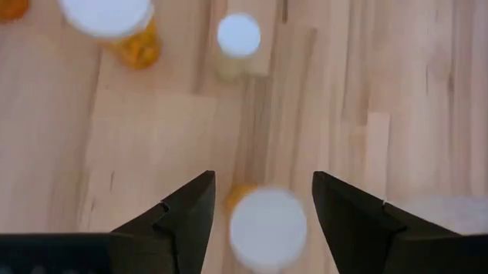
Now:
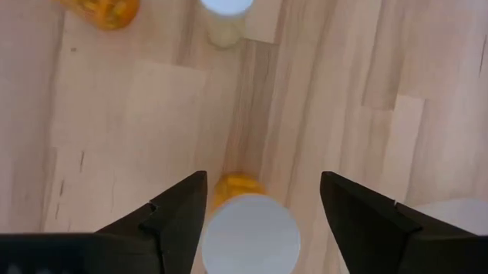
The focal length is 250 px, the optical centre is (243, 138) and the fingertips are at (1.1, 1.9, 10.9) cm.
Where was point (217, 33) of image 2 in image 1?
[226, 70]
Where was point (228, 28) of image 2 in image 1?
[236, 65]
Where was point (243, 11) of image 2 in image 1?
[252, 54]
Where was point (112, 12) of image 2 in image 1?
[143, 56]
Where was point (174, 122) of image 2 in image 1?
[191, 142]
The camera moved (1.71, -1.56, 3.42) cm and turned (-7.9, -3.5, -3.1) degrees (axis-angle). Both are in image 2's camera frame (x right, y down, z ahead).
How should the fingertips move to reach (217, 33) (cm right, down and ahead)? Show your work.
Same point in image 1: (226, 70)
Lens distortion: small
Corrected for the turn = (226, 70) rotated by (7.9, 3.5, 3.1) degrees = (246, 31)
Parallax in x = 246 − 217 = 29 px
Pixels from centre = 246 − 243 = 3 px
Depth = (focal length × move right − pixels from centre × move ahead) / parallax = (250 × 1.71 − 3 × 3.42) / 29 = (427.5 − 10.26) / 29 = 417.24 / 29 = 14.4 cm
Right of the camera = (x − centre x) × depth / focal length = (217 − 243) × 14.4 / 250 = -1.5 cm
Down from the camera = (y − centre y) × depth / focal length = (33 − 138) × 14.4 / 250 = -6.0 cm
From the fingertips = (right, down, depth) − fingertips = (-1.5, -6.0, 14.4) − (1.1, 1.9, 10.9) = (-2.6, -7.9, 3.5) cm
Between the fingers? no
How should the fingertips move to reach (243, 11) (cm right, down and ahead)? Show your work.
Same point in image 1: (252, 54)
Lens distortion: small
Corrected for the turn = (252, 54) rotated by (7.9, 3.5, 3.1) degrees = (274, 14)
Parallax in x = 274 − 243 = 31 px
Pixels from centre = 274 − 243 = 31 px
Depth = (focal length × move right − pixels from centre × move ahead) / parallax = (250 × 1.71 − 31 × 3.42) / 31 = (427.5 − 106.02) / 31 = 321.48 / 31 = 10.4 cm
Right of the camera = (x − centre x) × depth / focal length = (243 − 243) × 10.4 / 250 = 0.0 cm
Down from the camera = (y − centre y) × depth / focal length = (11 − 138) × 10.4 / 250 = -5.3 cm
From the fingertips = (right, down, depth) − fingertips = (0.0, -5.3, 10.4) − (1.1, 1.9, 10.9) = (-1.1, -7.2, -0.5) cm
Between the fingers? no
